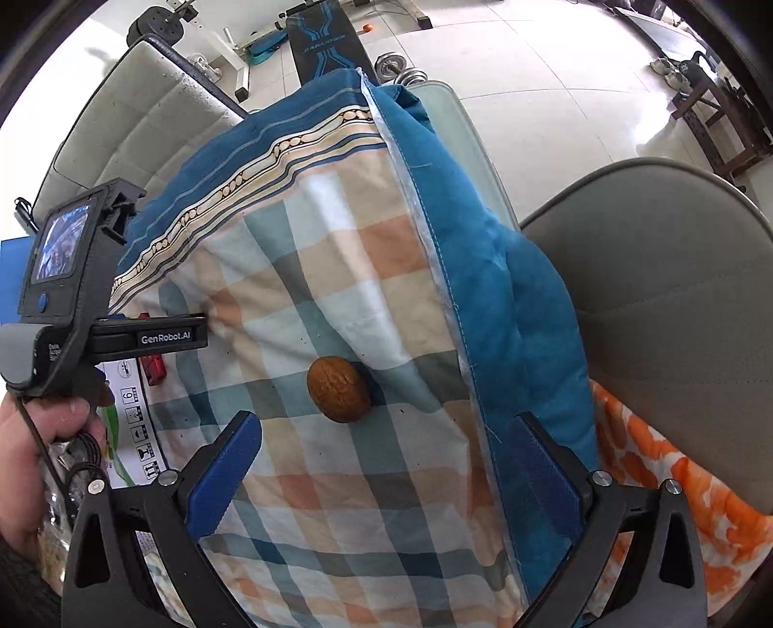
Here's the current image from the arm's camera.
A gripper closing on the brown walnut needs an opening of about 4.1 cm.
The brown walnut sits 15.9 cm from the camera.
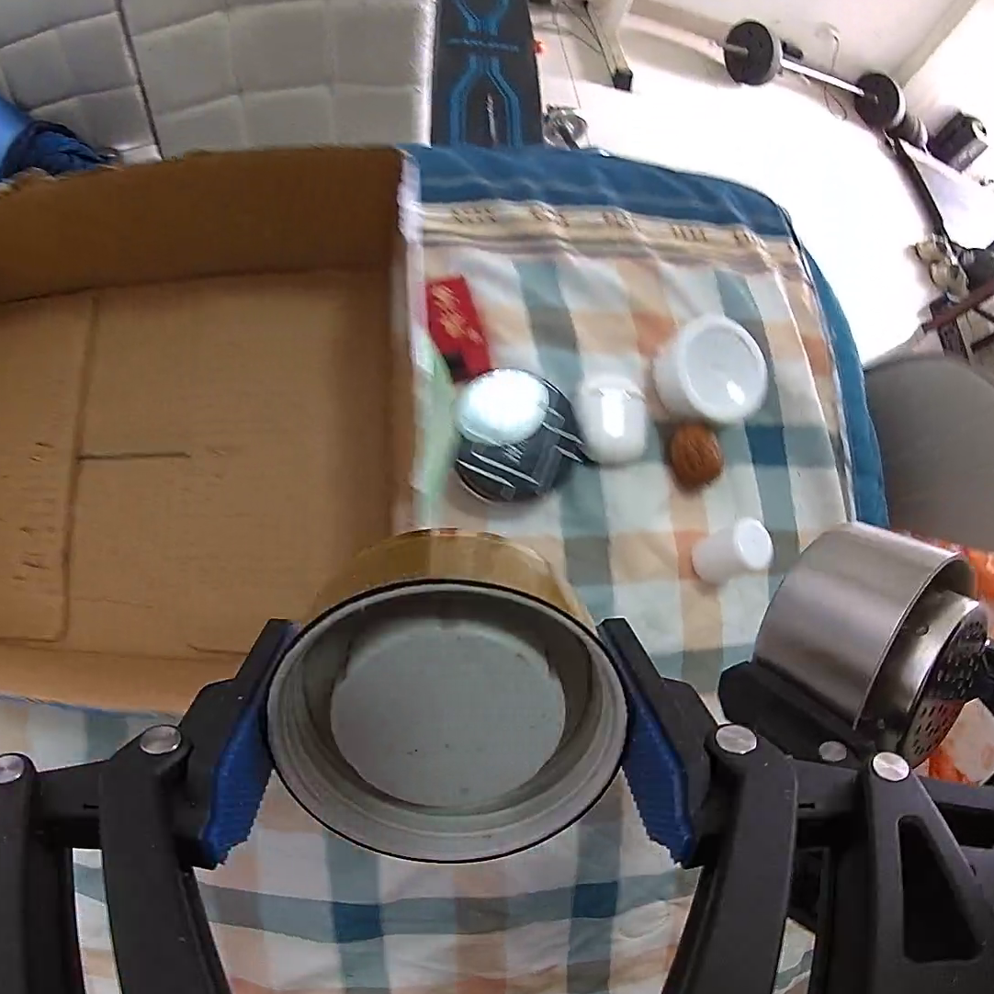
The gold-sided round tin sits 9.6 cm from the camera.
